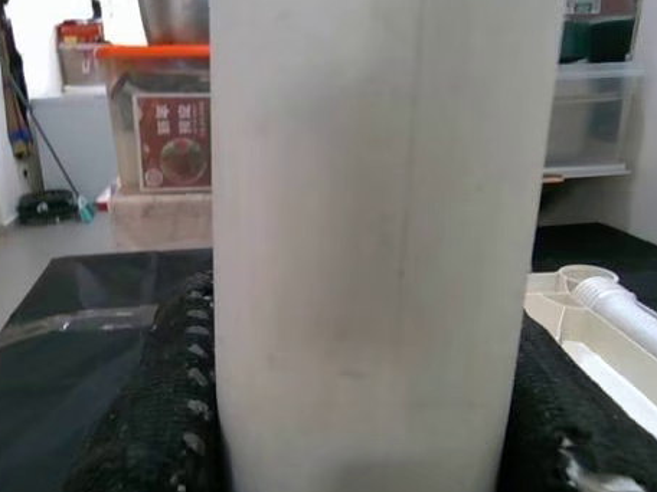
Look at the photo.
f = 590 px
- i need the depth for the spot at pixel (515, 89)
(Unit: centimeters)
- ~5.9 cm.
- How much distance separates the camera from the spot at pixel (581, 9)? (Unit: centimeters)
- ~95.6 cm.
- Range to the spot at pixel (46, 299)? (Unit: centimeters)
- ~65.1 cm.
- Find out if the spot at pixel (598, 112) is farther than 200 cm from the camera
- No.
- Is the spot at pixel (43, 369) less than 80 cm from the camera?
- Yes.
